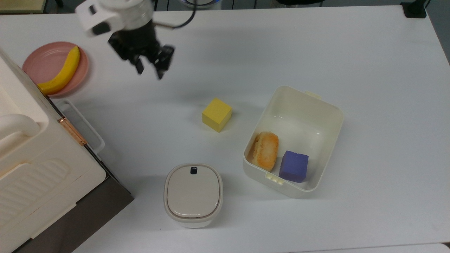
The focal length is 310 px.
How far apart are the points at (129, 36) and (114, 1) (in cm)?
8.4
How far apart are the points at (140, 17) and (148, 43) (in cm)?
7.2
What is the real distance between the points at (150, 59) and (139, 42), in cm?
6.8
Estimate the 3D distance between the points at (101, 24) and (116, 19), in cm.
2.6
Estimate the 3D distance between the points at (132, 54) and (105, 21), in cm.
14.0
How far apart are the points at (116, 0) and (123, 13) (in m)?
0.024
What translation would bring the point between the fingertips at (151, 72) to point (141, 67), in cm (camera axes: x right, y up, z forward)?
-2.1, 1.1, -0.4
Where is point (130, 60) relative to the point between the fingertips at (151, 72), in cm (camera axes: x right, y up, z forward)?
-3.5, 1.8, -4.1
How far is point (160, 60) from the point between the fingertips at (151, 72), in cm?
5.8
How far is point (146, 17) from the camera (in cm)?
53.8
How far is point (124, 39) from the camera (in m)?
0.578
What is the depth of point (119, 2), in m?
0.491
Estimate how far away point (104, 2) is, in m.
0.498
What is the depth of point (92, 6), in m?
0.520
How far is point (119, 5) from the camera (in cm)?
49.3
